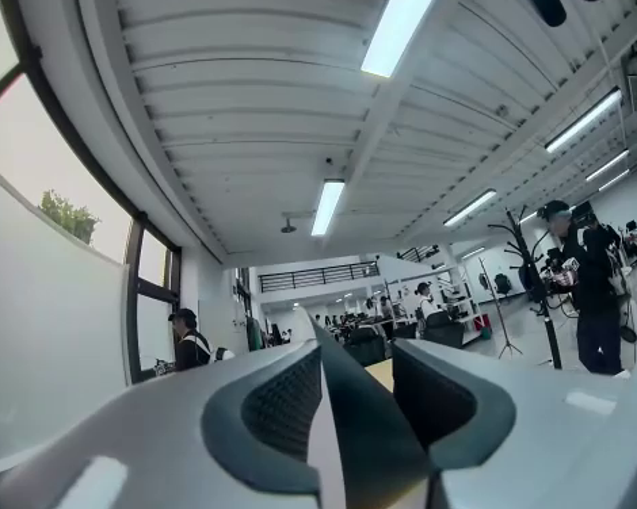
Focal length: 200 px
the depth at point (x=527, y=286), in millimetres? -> 877mm.
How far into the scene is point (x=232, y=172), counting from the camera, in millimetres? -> 1972mm.
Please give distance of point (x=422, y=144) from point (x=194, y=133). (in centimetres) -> 219.0cm.
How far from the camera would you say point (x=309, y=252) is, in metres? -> 4.056m.
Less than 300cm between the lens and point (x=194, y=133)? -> Yes.
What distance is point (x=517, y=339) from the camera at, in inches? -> 97.3in.
